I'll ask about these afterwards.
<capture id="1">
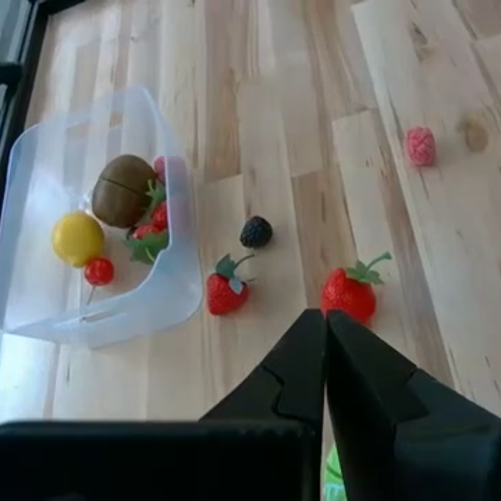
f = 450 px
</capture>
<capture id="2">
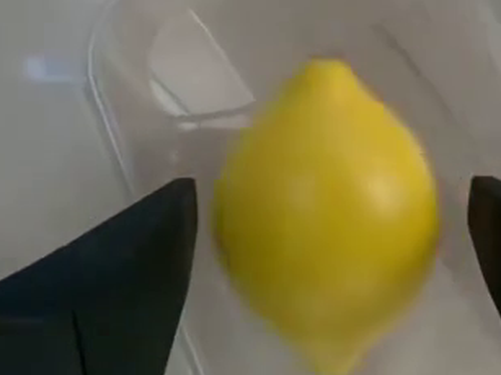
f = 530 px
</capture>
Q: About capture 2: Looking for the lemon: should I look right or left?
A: Right.
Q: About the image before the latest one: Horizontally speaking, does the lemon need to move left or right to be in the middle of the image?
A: Right.
